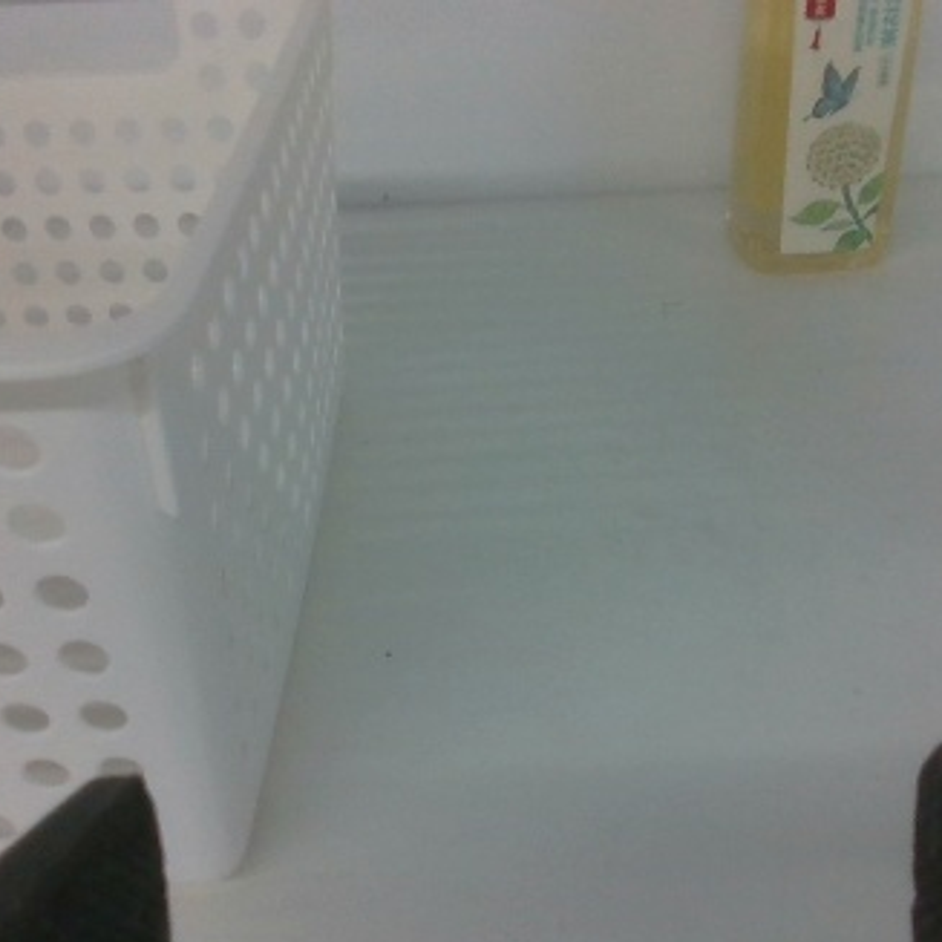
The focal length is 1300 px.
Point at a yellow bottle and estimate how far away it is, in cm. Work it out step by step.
Position in the image: (831, 47)
Edge pixels: (739, 126), (899, 142)
Span in pixels = sqrt((899 - 739)^2 + (142 - 126)^2) = 161 px
True span: about 6.0 cm
Depth = focal length * true span / span in pixels = 1300 * 6.0 / 161 = 48.4 cm
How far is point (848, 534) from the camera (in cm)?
39.5
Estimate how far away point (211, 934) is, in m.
0.28
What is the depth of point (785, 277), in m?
0.56
